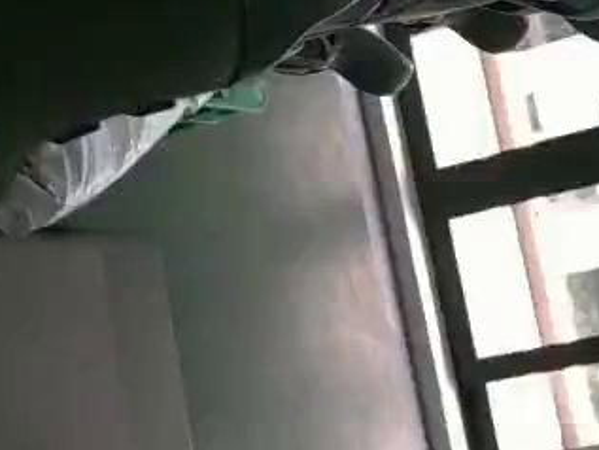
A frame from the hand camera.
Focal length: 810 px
Prompt: In this picture, how far from the camera is point [19, 295]? A rough figure will do. Answer in a sentence.
Response: Point [19, 295] appears at a camera distance of 38 centimeters.

Prompt: At what distance from the camera does point [104, 439] appear? A rough figure will do. Answer in a sentence.
Response: Measured from the camera, point [104, 439] is 40 centimeters away.

Prompt: I'm wondering how far point [19, 295] is from point [104, 439]. A rough figure will do. Answer in a sentence.
Response: The Euclidean distance from point [104, 439] to point [19, 295] measures 8 centimeters.

Prompt: Which is the closer of the two, point [499, 320] or point [29, 415]? Answer in a sentence.
Response: Weighing point [499, 320] against point [29, 415] for camera distance, the nearer is point [29, 415].

